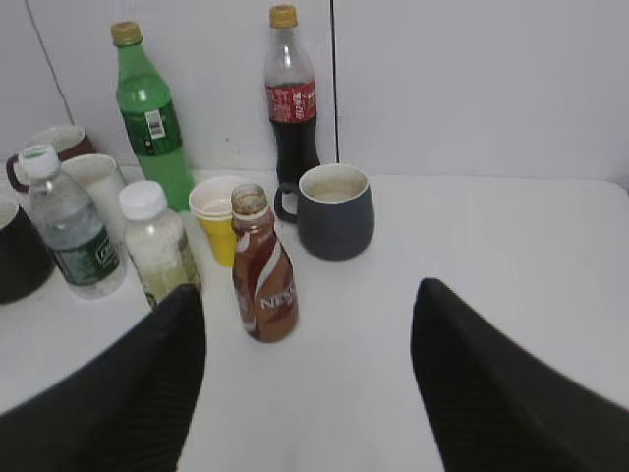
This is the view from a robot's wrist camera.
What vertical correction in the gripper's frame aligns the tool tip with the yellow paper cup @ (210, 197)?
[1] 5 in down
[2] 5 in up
1
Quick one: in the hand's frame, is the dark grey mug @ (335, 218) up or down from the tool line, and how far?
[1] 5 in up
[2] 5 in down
2
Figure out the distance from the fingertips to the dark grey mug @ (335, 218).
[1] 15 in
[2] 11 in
1
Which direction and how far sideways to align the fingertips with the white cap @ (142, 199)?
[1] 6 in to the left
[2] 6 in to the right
1
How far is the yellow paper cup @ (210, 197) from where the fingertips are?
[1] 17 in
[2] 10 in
1
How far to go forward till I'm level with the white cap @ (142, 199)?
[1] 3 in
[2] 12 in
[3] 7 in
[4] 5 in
2
